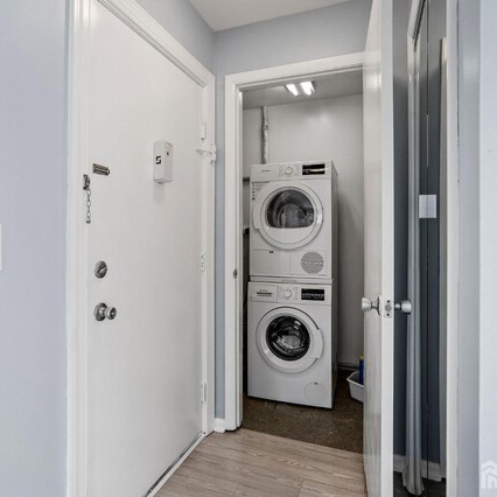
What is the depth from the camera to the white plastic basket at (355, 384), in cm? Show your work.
Edge pixels: (354, 371), (360, 403)
Physical size parallel to the image plane ~ 24.4 cm
Size in the image = sqrt((360 - 354)**2 + (403 - 371)**2) = 33 px
Focal length ~ 370 px
Depth = focal length * physical size / size in the image = 370 * 24.4 / 33 = 273.6 cm
